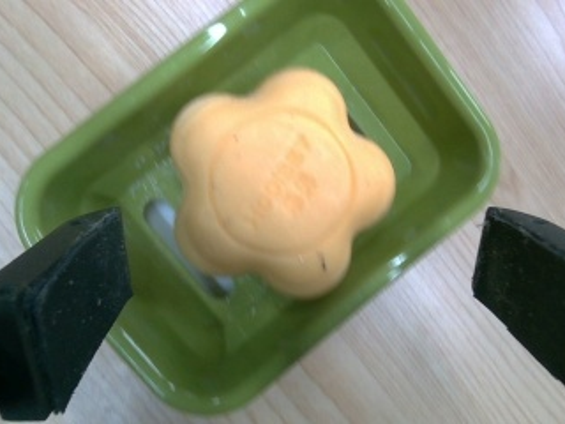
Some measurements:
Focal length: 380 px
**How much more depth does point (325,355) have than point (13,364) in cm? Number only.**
9.5

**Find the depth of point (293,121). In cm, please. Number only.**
9.5

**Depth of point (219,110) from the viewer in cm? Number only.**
9.7

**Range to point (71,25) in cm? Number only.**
13.8

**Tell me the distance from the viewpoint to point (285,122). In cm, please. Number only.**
9.5

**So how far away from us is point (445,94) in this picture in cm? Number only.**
11.4

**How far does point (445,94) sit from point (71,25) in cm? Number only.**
13.2

